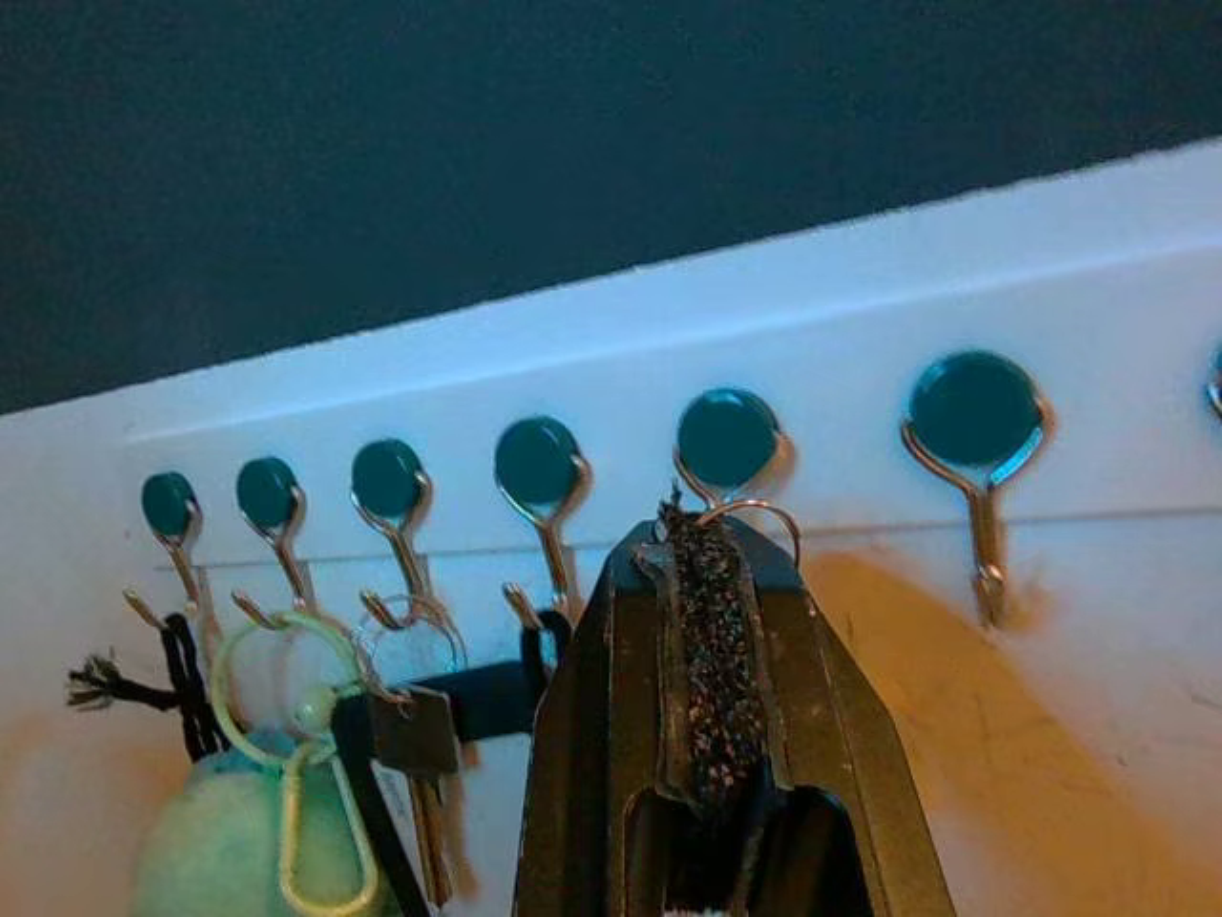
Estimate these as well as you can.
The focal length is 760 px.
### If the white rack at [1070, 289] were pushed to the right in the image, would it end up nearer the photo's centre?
no

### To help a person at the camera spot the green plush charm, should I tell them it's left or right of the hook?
left

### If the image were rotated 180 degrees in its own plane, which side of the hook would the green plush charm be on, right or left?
right

